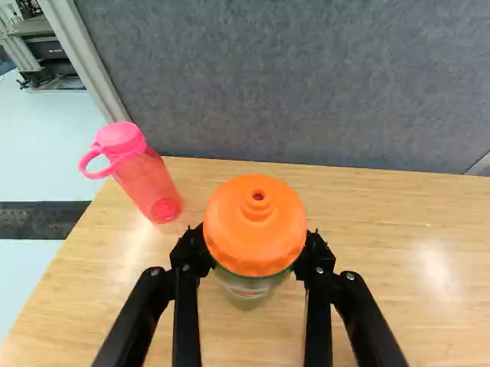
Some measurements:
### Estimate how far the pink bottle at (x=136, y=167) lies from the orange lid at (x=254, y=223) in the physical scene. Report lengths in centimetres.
19.9 centimetres

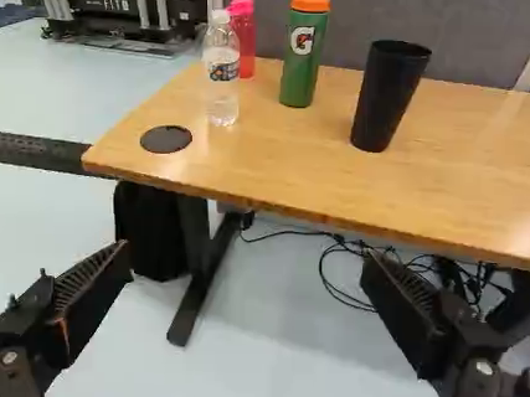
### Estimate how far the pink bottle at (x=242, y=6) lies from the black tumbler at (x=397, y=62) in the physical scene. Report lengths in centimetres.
39.9 centimetres

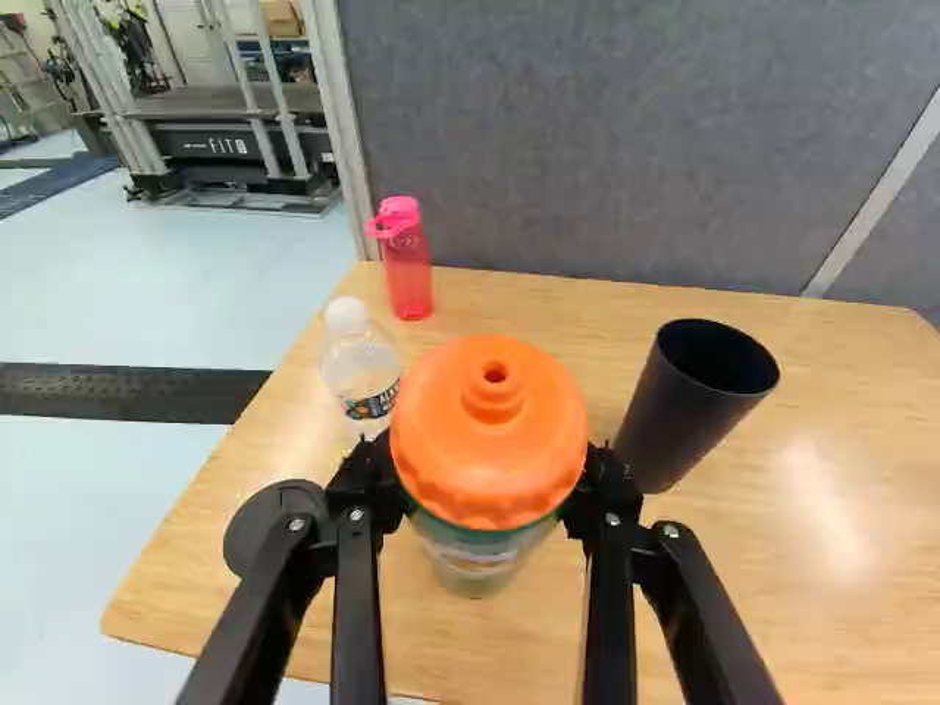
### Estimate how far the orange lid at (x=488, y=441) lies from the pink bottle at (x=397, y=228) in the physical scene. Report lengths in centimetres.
40.4 centimetres

